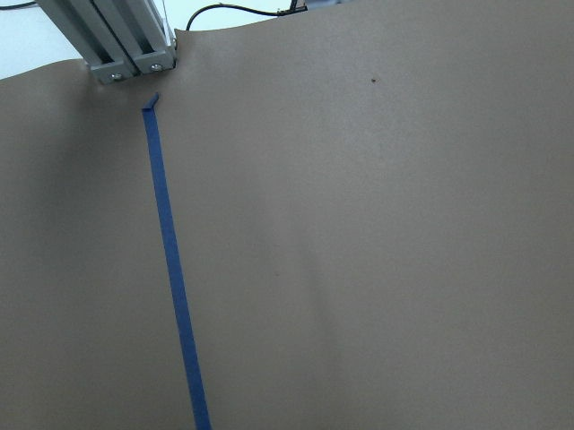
Compute the depth of the point at [330, 42] in camera coordinates.
[a] 35cm
[b] 58cm
a
Quick one: depth of the point at [56, 144]?
[a] 34cm
[b] 72cm
a
I'd like to know the distance between the point at [56, 144] and the point at [330, 42].
[a] 24cm
[b] 91cm
[c] 176cm
[d] 47cm
a
Could you work out the distance between the point at [479, 295] and the point at [278, 328]?
[a] 8cm
[b] 15cm
[c] 4cm
[d] 27cm
b
is the point at [41, 262] closer than 41cm to the camera
[a] Yes
[b] No
a
What distance is the point at [278, 328] from the camera at?
[a] 30cm
[b] 51cm
[c] 87cm
a
Tell me the distance from the camera to the point at [479, 295].
[a] 30cm
[b] 45cm
a
